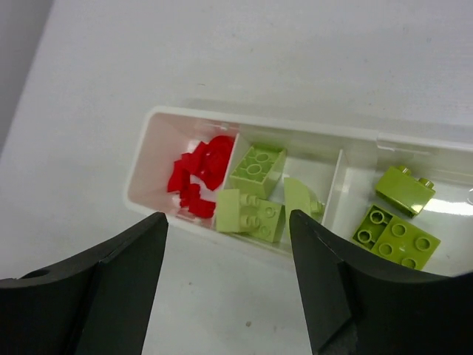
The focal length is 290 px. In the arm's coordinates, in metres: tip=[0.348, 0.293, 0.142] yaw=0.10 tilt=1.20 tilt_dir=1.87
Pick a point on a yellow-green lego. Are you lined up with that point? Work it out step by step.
Yellow-green lego: at (299, 197)
Where the gripper would land if lowered vertically: (294, 235)
Gap right in the image ≈ 0.016 m
Gap up in the image ≈ 0.023 m
Image right, in the arm's axes = (cos(yaw), sin(yaw)) = (cos(0.10), sin(0.10)) = (0.995, 0.100)
Image up, in the arm's axes = (-sin(yaw), cos(yaw)) = (-0.100, 0.995)
Move = gap right × image right + gap up × image up = 0.016 × (0.995, 0.100) + 0.023 × (-0.100, 0.995) = (0.014, 0.024) m
New position = tip + move = (0.348, 0.293) + (0.014, 0.024) = (0.362, 0.317) m
Length of the move = √(0.014² + 0.024²) = 0.028 m
Lined up (within 0.02 m)? 0.028 ≥ 0.02, so no
